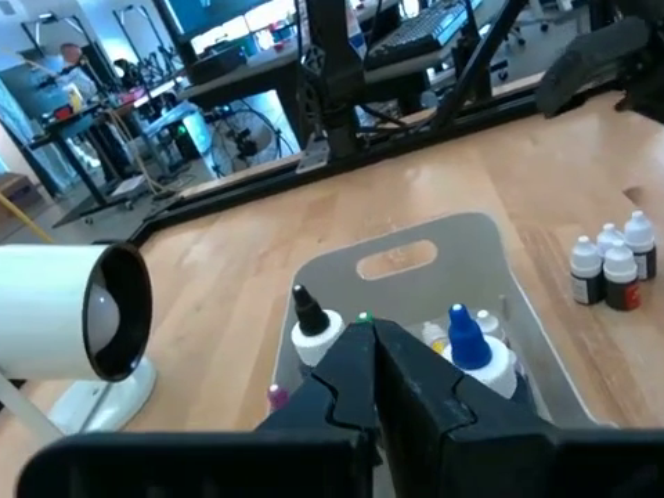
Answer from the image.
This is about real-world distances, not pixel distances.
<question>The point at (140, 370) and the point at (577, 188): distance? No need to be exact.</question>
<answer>~443 mm</answer>
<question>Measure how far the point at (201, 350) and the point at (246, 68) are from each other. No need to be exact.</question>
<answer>~892 mm</answer>
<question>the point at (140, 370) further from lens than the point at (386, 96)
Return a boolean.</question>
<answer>false</answer>
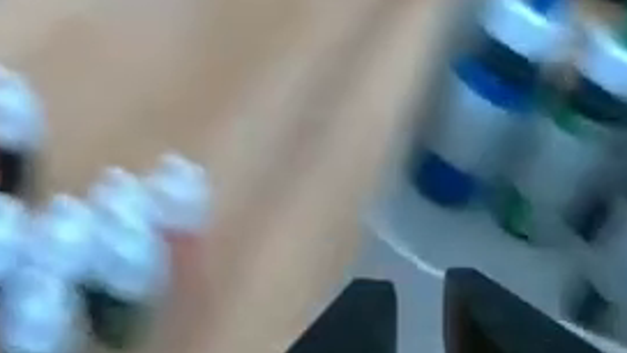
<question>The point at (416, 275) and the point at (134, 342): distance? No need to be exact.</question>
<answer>~99 mm</answer>
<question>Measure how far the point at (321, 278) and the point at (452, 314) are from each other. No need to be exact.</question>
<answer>~185 mm</answer>
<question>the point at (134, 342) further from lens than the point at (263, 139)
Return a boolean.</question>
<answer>false</answer>
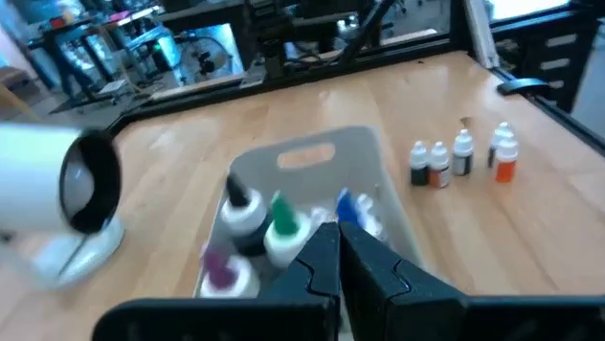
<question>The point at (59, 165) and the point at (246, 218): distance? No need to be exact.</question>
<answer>~189 mm</answer>
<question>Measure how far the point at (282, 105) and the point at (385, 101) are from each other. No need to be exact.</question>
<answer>~190 mm</answer>
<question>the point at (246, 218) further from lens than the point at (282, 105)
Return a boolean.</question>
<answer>false</answer>
